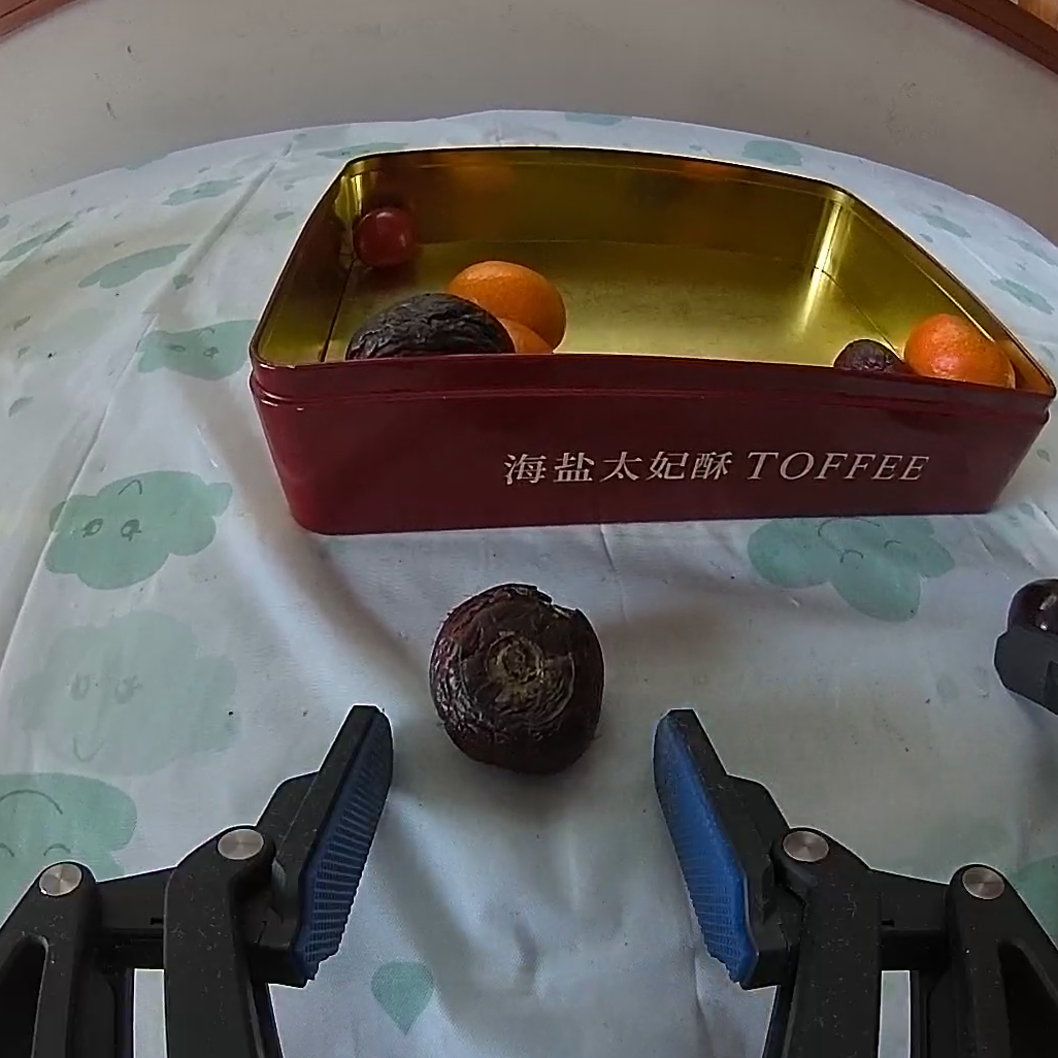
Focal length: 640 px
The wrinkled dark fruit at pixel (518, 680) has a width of 1.3 inches.
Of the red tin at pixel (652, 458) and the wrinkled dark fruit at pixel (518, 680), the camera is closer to the wrinkled dark fruit.
